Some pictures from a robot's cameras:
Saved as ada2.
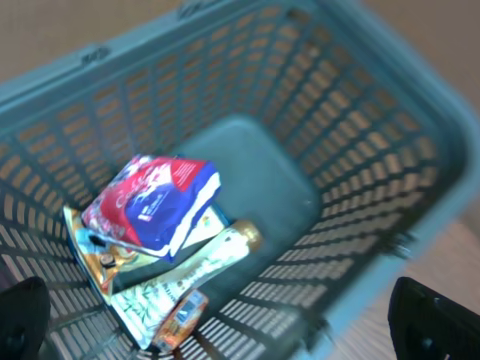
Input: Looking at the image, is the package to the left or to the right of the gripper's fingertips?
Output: Left
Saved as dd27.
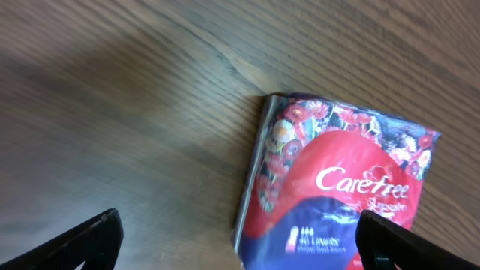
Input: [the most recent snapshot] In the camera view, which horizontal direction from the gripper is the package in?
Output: Right
